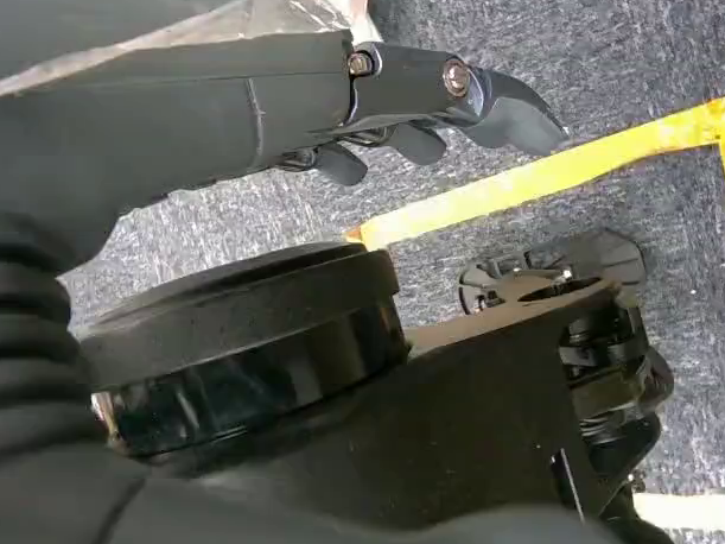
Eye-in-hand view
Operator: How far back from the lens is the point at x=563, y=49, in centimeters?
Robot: 55.1 cm
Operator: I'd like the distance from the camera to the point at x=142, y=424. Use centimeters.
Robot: 14.2 cm
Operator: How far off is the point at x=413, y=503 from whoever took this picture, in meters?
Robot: 0.143 m
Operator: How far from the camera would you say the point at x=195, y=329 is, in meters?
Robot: 0.133 m
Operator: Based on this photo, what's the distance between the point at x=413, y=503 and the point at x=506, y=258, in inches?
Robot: 20.5 in
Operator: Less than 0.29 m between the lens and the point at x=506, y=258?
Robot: Nope
